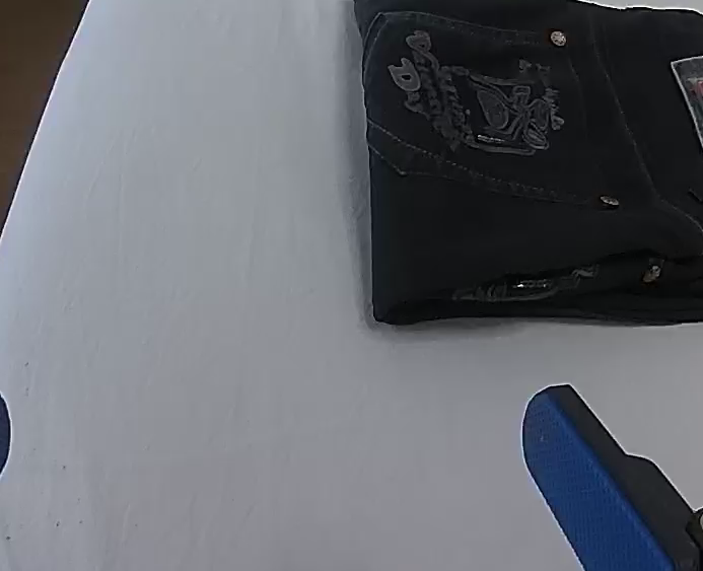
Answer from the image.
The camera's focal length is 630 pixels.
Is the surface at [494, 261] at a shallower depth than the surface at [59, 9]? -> Yep
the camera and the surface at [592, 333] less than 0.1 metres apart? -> Nope
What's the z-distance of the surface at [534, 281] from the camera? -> Around 0.238 metres
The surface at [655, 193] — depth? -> Around 0.277 metres
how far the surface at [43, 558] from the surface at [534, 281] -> Around 0.197 metres
